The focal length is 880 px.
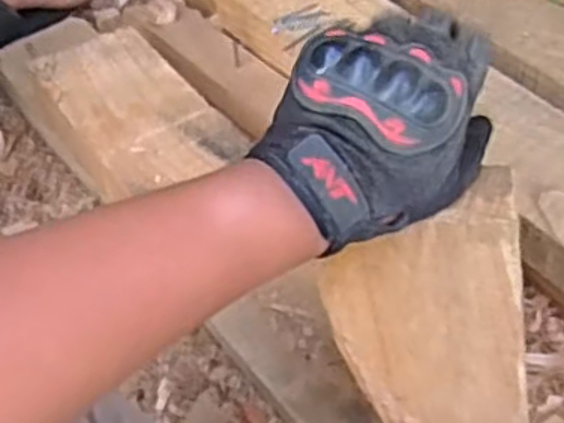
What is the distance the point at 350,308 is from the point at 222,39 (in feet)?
1.73

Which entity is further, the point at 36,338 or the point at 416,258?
the point at 416,258

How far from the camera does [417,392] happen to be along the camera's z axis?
55.6cm

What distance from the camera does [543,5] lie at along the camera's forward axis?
3.242 feet

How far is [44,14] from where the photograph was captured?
1.05 metres

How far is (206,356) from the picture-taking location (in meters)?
0.73

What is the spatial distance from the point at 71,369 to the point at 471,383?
0.898 feet

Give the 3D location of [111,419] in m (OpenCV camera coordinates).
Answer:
(-0.097, 0.118, 0.515)

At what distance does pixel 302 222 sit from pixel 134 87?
18.42 inches

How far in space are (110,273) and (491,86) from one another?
0.53 metres

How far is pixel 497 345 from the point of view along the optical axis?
1.699ft

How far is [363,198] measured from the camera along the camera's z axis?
439mm

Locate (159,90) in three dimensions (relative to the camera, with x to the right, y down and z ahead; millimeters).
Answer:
(-118, -117, 845)

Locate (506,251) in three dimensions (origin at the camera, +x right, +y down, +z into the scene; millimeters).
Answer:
(124, 22, 479)

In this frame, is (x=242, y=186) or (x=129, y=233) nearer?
(x=129, y=233)

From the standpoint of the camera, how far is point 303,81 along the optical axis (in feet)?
1.50

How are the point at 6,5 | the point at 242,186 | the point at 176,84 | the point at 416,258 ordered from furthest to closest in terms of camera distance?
1. the point at 6,5
2. the point at 176,84
3. the point at 416,258
4. the point at 242,186

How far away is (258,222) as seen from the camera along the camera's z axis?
1.344 feet

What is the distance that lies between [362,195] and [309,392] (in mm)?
281

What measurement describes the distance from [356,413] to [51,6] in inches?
25.01

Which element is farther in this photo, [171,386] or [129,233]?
[171,386]

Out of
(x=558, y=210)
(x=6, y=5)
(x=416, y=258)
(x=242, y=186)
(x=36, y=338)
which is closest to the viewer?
(x=36, y=338)

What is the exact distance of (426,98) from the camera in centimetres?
44.4
